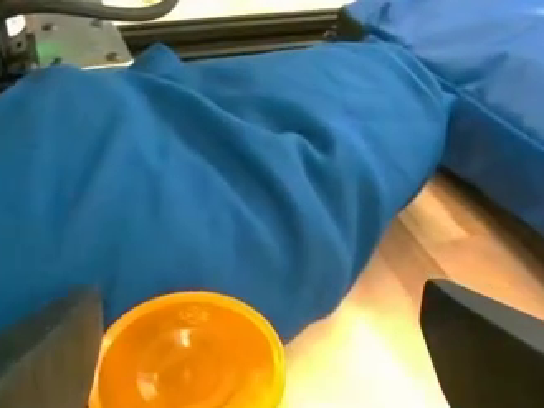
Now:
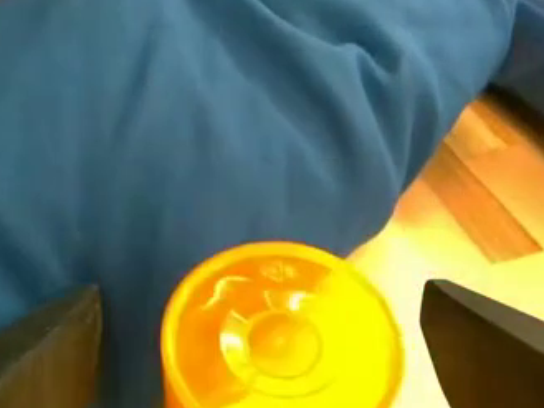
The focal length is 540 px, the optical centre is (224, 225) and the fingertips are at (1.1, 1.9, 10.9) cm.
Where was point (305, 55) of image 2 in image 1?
[248, 140]
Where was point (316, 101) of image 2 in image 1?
[258, 177]
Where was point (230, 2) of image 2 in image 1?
[184, 101]
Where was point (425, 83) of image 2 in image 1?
[366, 164]
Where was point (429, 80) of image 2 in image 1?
[369, 161]
